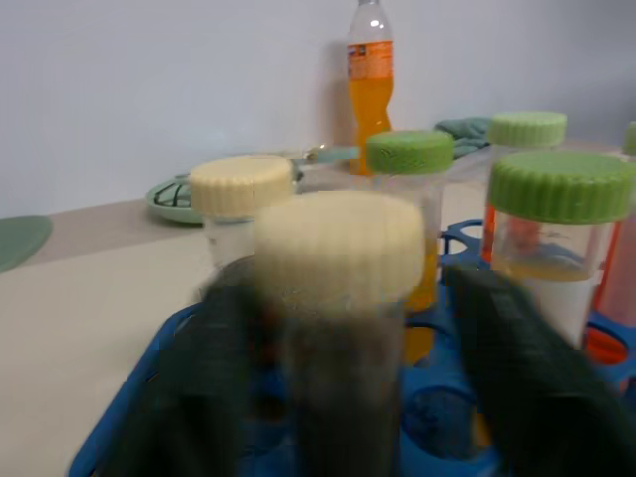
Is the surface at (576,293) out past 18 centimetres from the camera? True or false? False
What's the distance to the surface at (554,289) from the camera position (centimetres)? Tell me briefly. 10.6 centimetres.
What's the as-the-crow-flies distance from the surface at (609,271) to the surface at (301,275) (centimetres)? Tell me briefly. 14.0 centimetres
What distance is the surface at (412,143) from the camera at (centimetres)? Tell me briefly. 14.0 centimetres or so.
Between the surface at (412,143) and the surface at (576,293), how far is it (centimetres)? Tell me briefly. I'd say 7.0 centimetres.
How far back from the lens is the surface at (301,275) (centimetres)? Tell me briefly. Roughly 7.1 centimetres from the viewpoint.
